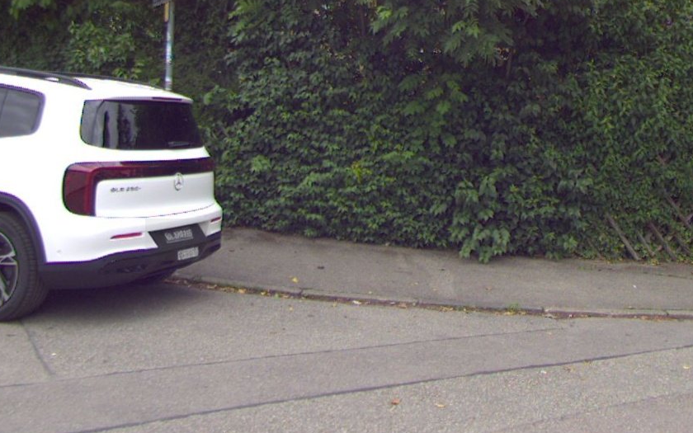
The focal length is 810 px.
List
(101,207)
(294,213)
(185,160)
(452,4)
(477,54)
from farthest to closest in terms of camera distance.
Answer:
(294,213), (477,54), (452,4), (185,160), (101,207)

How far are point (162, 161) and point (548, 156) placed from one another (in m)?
4.18

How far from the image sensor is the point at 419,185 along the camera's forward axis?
28.2ft

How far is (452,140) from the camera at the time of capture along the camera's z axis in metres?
8.33

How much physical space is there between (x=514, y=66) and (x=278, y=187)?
279cm

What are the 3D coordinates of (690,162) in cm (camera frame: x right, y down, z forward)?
(368, -55, 861)

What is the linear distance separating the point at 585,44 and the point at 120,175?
17.5ft

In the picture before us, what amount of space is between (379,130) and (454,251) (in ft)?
4.89

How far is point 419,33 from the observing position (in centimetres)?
826

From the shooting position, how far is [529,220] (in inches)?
332

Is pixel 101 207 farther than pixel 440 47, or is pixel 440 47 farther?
pixel 440 47

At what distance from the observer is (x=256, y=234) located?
8320 millimetres

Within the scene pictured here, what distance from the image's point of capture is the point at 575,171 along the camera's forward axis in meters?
8.16

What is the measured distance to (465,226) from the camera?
8.31 meters

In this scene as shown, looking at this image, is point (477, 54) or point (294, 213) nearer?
point (477, 54)

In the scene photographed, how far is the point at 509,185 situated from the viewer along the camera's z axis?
8.31 metres

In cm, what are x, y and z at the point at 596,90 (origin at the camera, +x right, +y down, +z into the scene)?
(255, -124, 817)

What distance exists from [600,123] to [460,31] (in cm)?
187

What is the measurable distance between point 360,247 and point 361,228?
2.40 ft

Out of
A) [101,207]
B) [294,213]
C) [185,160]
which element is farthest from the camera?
[294,213]

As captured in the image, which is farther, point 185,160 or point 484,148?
point 484,148

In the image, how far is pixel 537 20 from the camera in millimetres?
8118

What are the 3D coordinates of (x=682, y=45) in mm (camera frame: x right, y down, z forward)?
(3471, -1684, 8167)
